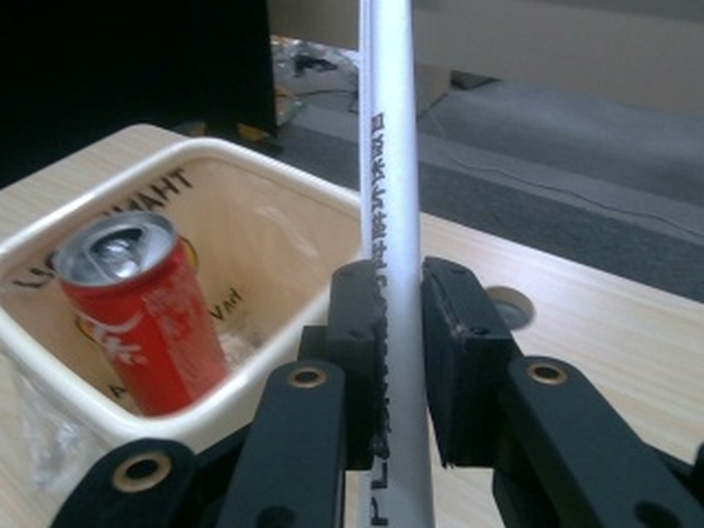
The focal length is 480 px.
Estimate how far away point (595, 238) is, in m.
1.42
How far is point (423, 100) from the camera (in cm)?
196.2
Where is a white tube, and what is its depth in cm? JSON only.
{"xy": [397, 482], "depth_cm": 8.3}
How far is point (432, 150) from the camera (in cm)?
179.2
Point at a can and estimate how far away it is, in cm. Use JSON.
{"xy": [128, 282], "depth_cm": 20.6}
